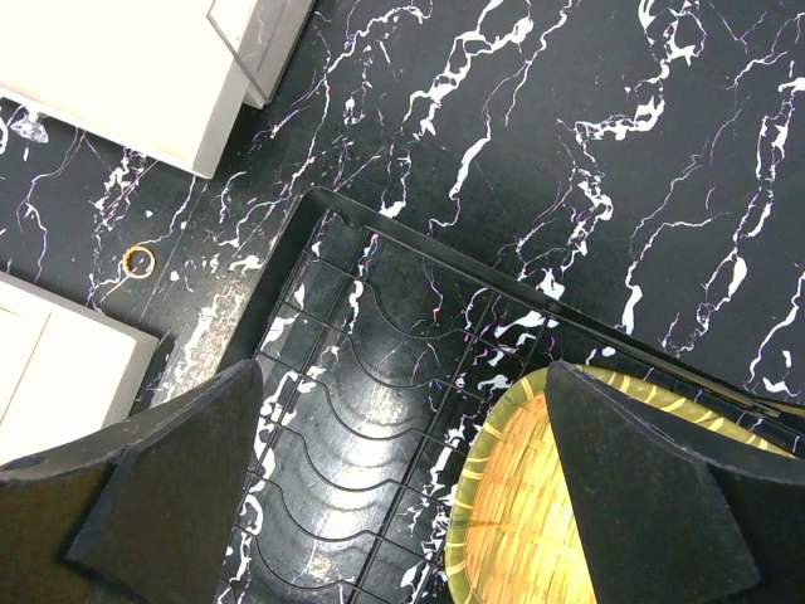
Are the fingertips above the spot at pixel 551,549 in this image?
Yes.
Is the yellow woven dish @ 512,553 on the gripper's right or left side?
The yellow woven dish @ 512,553 lies to the gripper's right.
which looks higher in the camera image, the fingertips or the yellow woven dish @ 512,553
The fingertips are higher in the camera image.
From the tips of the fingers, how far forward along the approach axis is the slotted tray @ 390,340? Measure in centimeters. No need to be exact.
Along where the gripper points, the separation between its tips and the slotted tray @ 390,340 is 12 centimeters.
